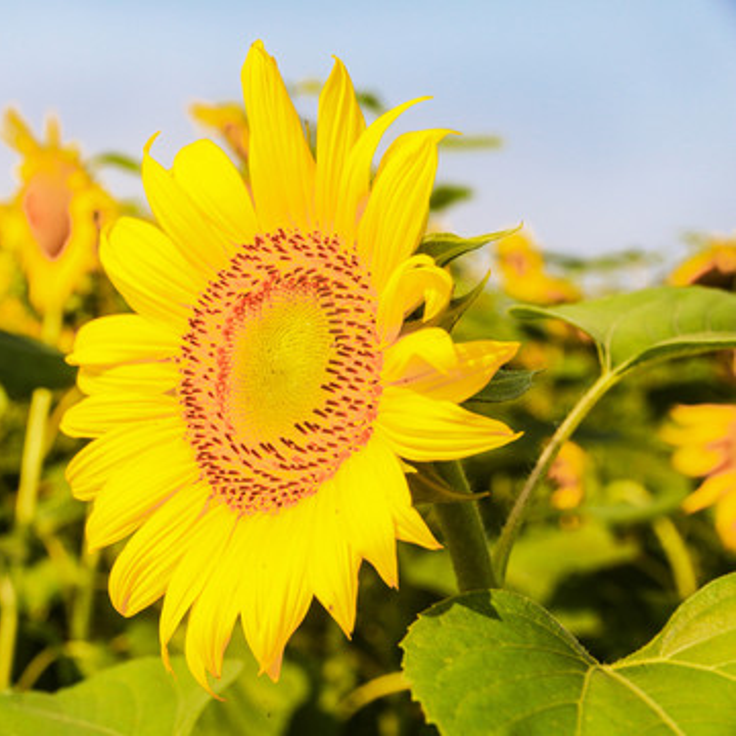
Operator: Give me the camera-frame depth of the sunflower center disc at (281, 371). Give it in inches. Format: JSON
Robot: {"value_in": 18.2}
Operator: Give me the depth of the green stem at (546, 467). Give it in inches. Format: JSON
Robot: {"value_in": 17.6}
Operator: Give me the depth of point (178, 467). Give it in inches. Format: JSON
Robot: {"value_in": 18.5}
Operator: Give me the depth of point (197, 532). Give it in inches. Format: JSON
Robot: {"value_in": 18.0}
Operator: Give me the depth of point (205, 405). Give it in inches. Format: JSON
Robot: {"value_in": 18.8}
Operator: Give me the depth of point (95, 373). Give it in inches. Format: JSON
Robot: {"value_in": 18.8}
